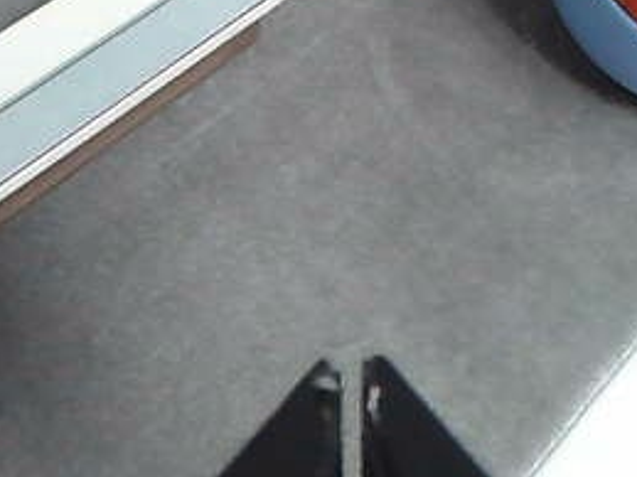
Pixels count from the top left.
Depth estimate for the bowl seen at x=630, y=40, please. -> about 36.8 centimeters
So which is further, point x=348, y=57 or point x=229, y=411? -> point x=348, y=57
How far away does point x=429, y=129 sit from the point where this was shot? -> about 39.0 centimeters
